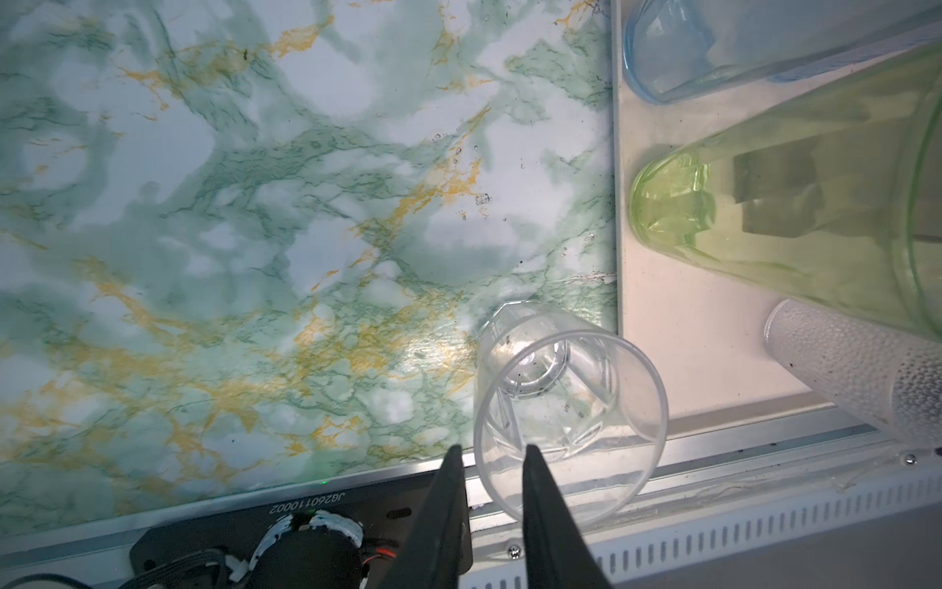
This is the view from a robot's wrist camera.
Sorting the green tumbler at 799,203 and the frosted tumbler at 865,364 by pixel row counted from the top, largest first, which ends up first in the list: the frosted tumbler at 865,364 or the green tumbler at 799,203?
the frosted tumbler
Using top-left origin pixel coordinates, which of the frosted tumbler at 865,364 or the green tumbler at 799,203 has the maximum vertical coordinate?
the frosted tumbler
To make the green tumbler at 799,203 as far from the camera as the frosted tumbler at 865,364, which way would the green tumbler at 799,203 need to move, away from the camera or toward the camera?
away from the camera
